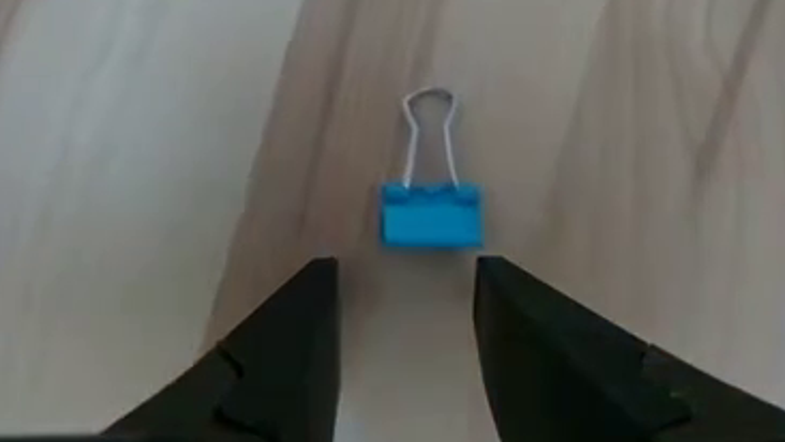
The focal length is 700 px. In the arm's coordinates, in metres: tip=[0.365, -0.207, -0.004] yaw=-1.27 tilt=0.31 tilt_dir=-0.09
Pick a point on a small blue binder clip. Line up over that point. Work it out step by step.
Small blue binder clip: at (432, 215)
Going straight down, the gripper lands at: (397, 277)
Gap right in the picture ≈ 0.005 m
Gap up in the picture ≈ 0.010 m
Picture right, in the arm's axes = (cos(yaw), sin(yaw)) = (cos(-1.27), sin(-1.27)) = (0.296, -0.955)
Picture up, in the arm's axes = (-sin(yaw), cos(yaw)) = (0.955, 0.296)
Move = gap right × picture right + gap up × picture up = 0.005 × (0.296, -0.955) + 0.010 × (0.955, 0.296) = (0.011, -0.002) m
New position = tip + move = (0.365, -0.207) + (0.011, -0.002) = (0.376, -0.209) m
Distance to move = √(0.011² + (-0.002)²) = 0.011 m
Lined up before moving (within 0.02 m)? 0.011 < 0.02, so yes
